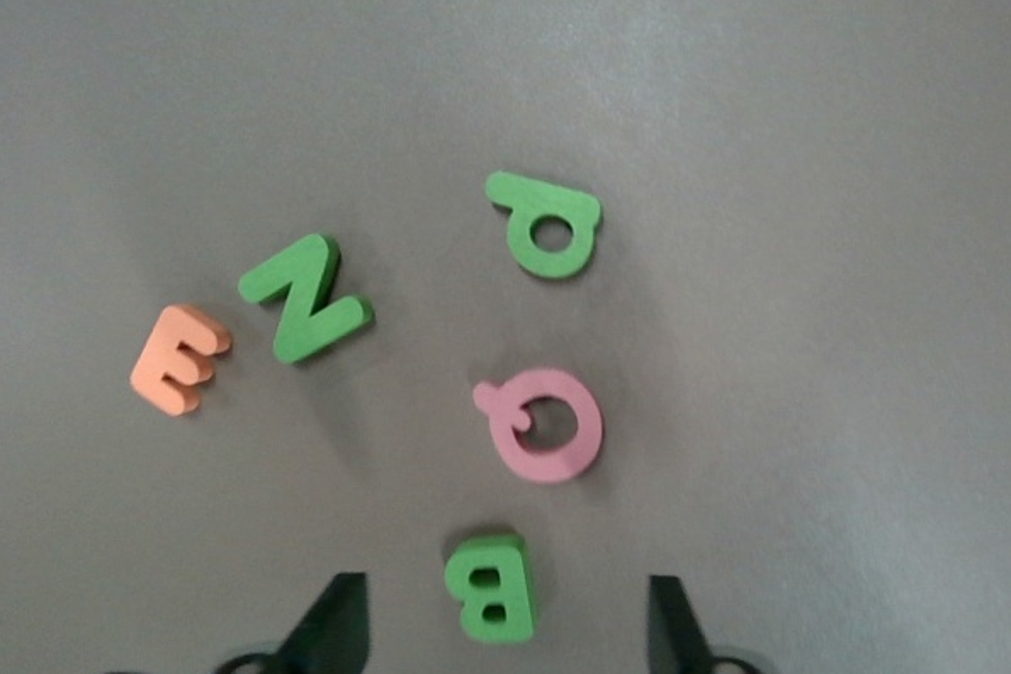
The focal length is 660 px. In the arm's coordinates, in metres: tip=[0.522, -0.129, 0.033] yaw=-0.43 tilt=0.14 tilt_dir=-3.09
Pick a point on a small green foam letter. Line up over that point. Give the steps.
Small green foam letter: pixel (486, 572)
Spot straight below the gripper: (526, 569)
Offset right in the picture ≈ -0.013 m
Offset up in the picture ≈ -0.005 m
Picture right, in the arm's axes = (cos(yaw), sin(yaw)) = (cos(-0.43), sin(-0.43)) = (0.909, -0.417)
Picture up, in the arm's axes = (-sin(yaw), cos(yaw)) = (0.417, 0.909)
Move = offset right × picture right + offset up × picture up = -0.013 × (0.909, -0.417) + (-0.005) × (0.417, 0.909) = (-0.014, 0.001) m
Target = tip + move = (0.522, -0.129) + (-0.014, 0.001) = (0.508, -0.128) m
Length of the move = √((-0.014)² + 0.001²) = 0.014 m
Lined up before moving (within 0.02 m)? 0.014 < 0.02, so yes
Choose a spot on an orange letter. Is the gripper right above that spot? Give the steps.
Orange letter: pixel (174, 362)
Spot straight below the gripper: (526, 569)
Offset right in the picture ≈ -0.109 m
Offset up in the picture ≈ 0.062 m
Picture right, in the arm's axes = (cos(yaw), sin(yaw)) = (cos(-0.43), sin(-0.43)) = (0.909, -0.417)
Picture up, in the arm's axes = (-sin(yaw), cos(yaw)) = (0.417, 0.909)
Move = offset right × picture right + offset up × picture up = -0.109 × (0.909, -0.417) + 0.062 × (0.417, 0.909) = (-0.073, 0.102) m
Target = tip + move = (0.522, -0.129) + (-0.073, 0.102) = (0.449, -0.027) m
Length of the move = √((-0.073)² + 0.102²) = 0.125 m
Lined up (within 0.02 m)? 0.125 ≥ 0.02, so no
